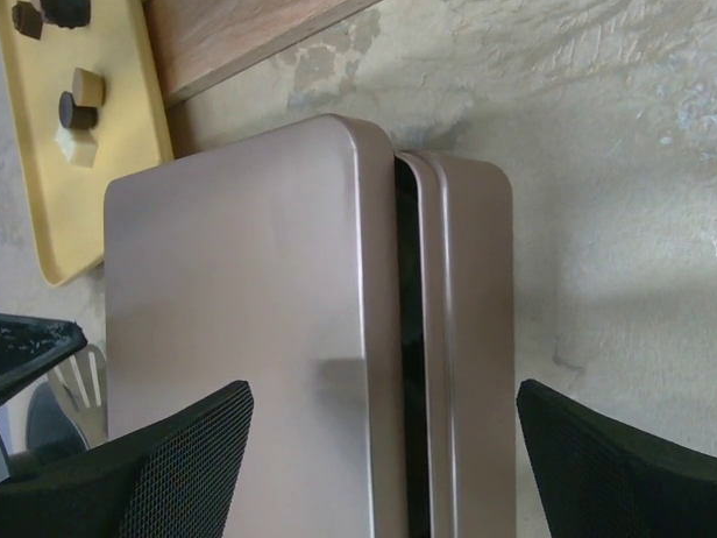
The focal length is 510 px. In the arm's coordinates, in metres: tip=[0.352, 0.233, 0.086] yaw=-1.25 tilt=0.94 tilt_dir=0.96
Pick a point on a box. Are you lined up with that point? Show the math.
Box: at (473, 305)
Going straight down, the gripper lands at: (396, 385)
Gap right in the picture ≈ 0.007 m
Gap up in the picture ≈ 0.022 m
Picture right, in the arm's axes = (cos(yaw), sin(yaw)) = (cos(-1.25), sin(-1.25)) = (0.315, -0.949)
Picture up, in the arm's axes = (-sin(yaw), cos(yaw)) = (0.949, 0.315)
Move = gap right * picture right + gap up * picture up = 0.007 * (0.315, -0.949) + 0.022 * (0.949, 0.315) = (0.023, 0.000) m
New position = tip + move = (0.352, 0.233) + (0.023, 0.000) = (0.375, 0.233) m
Distance to move = sqrt(0.023^2 + 0.000^2) = 0.023 m
Lined up (within 0.02 m)? 0.023 >= 0.02, so no
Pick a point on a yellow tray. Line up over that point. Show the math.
Yellow tray: at (111, 142)
Going straight down, the gripper lands at: (396, 385)
Gap right in the picture ≈ -0.283 m
Gap up in the picture ≈ 0.116 m
Picture right, in the arm's axes = (cos(yaw), sin(yaw)) = (cos(-1.25), sin(-1.25)) = (0.315, -0.949)
Picture up, in the arm's axes = (-sin(yaw), cos(yaw)) = (0.949, 0.315)
Move = gap right * picture right + gap up * picture up = -0.283 * (0.315, -0.949) + 0.116 * (0.949, 0.315) = (0.021, 0.305) m
New position = tip + move = (0.352, 0.233) + (0.021, 0.305) = (0.373, 0.538) m
Distance to move = sqrt(0.021^2 + 0.305^2) = 0.306 m
Lined up before the move (within 0.02 m)? 0.306 >= 0.02, so no
